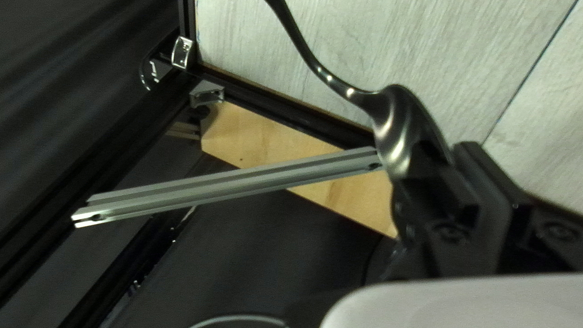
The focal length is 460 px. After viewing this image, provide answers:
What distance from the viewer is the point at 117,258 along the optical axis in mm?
853

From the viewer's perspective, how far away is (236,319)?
793 mm

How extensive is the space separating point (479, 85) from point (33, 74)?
0.998m

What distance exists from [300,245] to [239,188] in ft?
1.522

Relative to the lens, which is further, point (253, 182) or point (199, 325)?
point (199, 325)

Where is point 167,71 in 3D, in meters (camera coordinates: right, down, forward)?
(-0.138, -0.104, 0.514)

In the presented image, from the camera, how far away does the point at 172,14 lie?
1.247 m

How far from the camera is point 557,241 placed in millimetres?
117

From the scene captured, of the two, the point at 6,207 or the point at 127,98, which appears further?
the point at 127,98

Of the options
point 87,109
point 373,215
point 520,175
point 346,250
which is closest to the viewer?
point 520,175

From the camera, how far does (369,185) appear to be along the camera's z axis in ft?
1.790

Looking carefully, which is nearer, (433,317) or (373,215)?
(433,317)

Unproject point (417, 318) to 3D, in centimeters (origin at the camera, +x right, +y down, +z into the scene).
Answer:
(2.1, 2.6, 7.8)

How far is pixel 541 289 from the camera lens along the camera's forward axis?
0.084 m

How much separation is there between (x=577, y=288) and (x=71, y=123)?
1033 millimetres

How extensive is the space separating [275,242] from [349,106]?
458mm

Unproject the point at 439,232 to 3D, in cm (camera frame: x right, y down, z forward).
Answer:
(3.7, 1.7, 11.9)

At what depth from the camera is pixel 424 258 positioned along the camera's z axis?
0.114m

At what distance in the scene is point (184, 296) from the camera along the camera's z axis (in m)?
0.809

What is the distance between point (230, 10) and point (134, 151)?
0.167 m

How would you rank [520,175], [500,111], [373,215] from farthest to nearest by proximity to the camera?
[373,215], [520,175], [500,111]

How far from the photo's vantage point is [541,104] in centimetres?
38.8

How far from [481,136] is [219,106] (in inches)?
11.50
